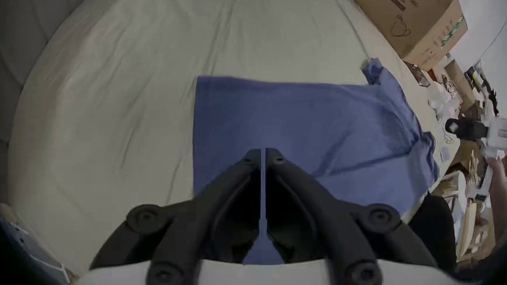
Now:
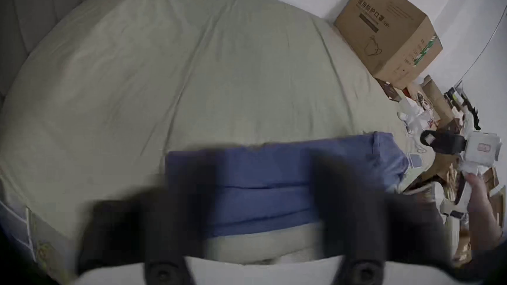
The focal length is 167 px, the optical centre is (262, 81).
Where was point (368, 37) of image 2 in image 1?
[394, 16]
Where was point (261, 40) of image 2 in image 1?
[287, 28]
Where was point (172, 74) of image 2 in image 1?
[185, 89]
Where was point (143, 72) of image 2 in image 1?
[147, 92]
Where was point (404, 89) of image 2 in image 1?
[429, 70]
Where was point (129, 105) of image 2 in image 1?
[137, 141]
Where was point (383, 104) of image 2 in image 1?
[415, 91]
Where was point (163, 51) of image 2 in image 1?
[170, 58]
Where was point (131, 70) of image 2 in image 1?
[133, 91]
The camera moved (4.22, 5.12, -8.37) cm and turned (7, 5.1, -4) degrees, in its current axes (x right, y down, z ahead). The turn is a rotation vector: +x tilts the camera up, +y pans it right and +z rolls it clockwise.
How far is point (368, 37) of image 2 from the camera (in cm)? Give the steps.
Same point in image 1: (394, 16)
Lens distortion: too large to triangulate
Estimated depth ~ 92.5 cm
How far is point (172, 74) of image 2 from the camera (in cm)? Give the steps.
Same point in image 1: (185, 89)
Lens distortion: too large to triangulate
Estimated depth ~ 33.1 cm
